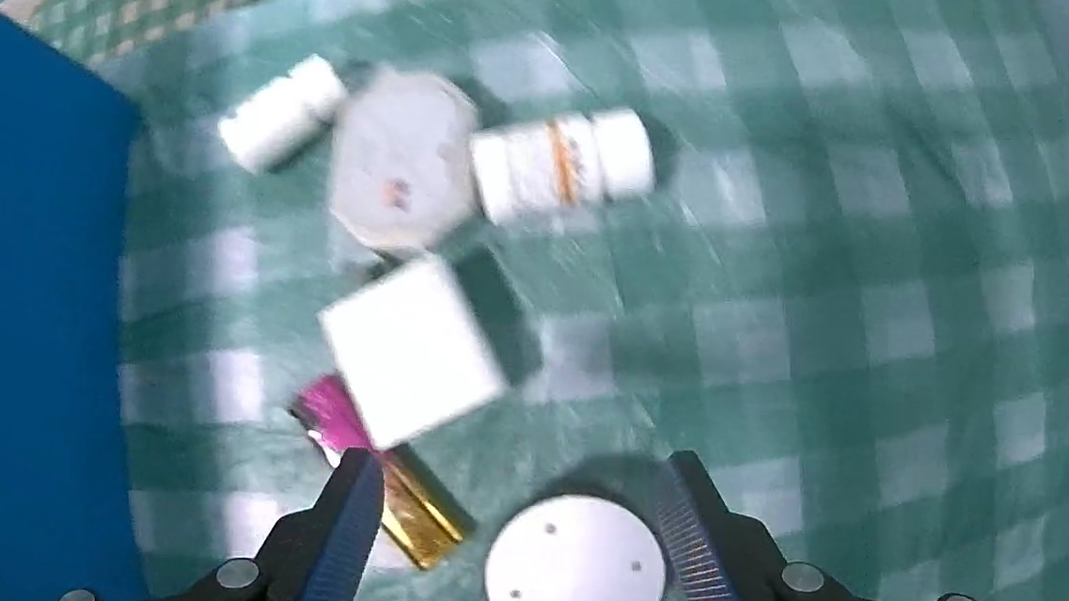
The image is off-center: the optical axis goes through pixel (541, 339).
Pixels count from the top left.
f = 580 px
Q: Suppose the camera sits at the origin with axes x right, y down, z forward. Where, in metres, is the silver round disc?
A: (0.018, 0.082, 0.170)
